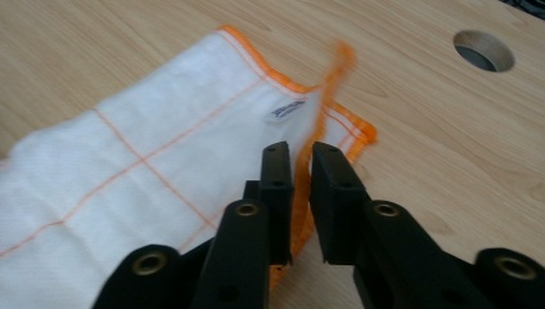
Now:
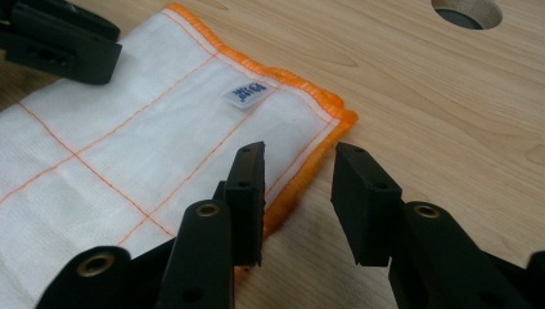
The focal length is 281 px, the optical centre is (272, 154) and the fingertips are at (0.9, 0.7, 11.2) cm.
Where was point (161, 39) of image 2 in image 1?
[217, 59]
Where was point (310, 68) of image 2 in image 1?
[346, 96]
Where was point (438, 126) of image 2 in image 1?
[456, 160]
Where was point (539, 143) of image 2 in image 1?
[540, 182]
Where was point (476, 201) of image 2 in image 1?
[486, 229]
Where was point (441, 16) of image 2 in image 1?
[461, 55]
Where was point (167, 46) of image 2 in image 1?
[222, 66]
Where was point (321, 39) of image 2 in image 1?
[356, 68]
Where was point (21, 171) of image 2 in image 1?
[97, 173]
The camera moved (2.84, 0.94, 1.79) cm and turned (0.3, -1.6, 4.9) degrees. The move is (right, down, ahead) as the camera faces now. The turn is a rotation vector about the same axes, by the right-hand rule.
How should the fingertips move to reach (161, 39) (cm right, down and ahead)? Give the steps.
In image 1: (217, 59)
Lens distortion: small
With the camera's turn undone = (217, 59) rotated by (-0.3, 1.6, -4.9) degrees = (217, 66)
Disparity in x = 217 - 161 = 56 px
Pixels from centre = 217 - 272 = -55 px
Depth = (focal length * move right - pixels from centre * move ahead) / disparity = (281 * 2.84 - (-55) * 1.79) / 56 = (798.04 - (-98.45)) / 56 = 896.49 / 56 = 16.0 cm
Right of the camera = (x - centre x) * depth / focal length = (161 - 272) * 16.0 / 281 = -6.3 cm
Down from the camera = (y - centre y) * depth / focal length = (39 - 154) * 16.0 / 281 = -6.5 cm
From the fingertips = (right, down, depth) - fingertips = (-6.3, -6.5, 16.0) - (0.9, 0.7, 11.2) = (-7.2, -7.2, 4.8) cm
Would closing now pinch that exact spot? no
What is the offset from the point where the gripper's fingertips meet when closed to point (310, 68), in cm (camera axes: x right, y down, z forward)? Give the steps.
In image 1: (346, 96)
Lens distortion: small
With the camera's turn undone = (346, 96) rotated by (-0.3, 1.6, -4.9) degrees = (349, 91)
Disparity in x = 349 - 310 = 39 px
Pixels from centre = 349 - 272 = 77 px
Depth = (focal length * move right - pixels from centre * move ahead) / disparity = (281 * 2.84 - 77 * 1.79) / 39 = (798.04 - 137.83) / 39 = 660.21 / 39 = 16.9 cm
Right of the camera = (x - centre x) * depth / focal length = (310 - 272) * 16.9 / 281 = 2.3 cm
Down from the camera = (y - centre y) * depth / focal length = (68 - 154) * 16.9 / 281 = -5.2 cm
From the fingertips = (right, down, depth) - fingertips = (2.3, -5.2, 16.9) - (0.9, 0.7, 11.2) = (1.4, -5.9, 5.7) cm
Would closing now pinch that exact spot? no
